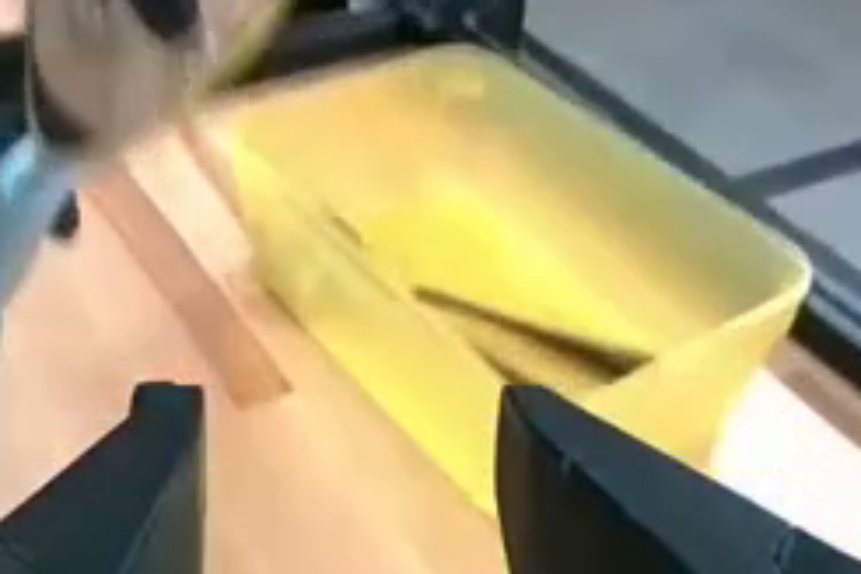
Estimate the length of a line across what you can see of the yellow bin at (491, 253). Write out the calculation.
Actual span ≈ 20.9 cm
Edges: (229, 113), (718, 426)
Span in pixels = √((718 - 229)² + (426 - 113)²) = 581 px
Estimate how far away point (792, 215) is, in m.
1.924
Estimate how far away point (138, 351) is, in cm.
43.0
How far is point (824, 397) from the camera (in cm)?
41.4
